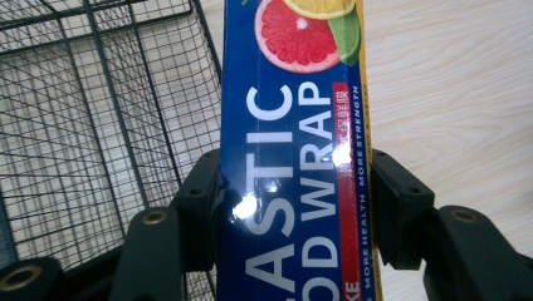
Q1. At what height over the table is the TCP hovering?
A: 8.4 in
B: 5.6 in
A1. A

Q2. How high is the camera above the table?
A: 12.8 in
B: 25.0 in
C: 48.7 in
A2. A

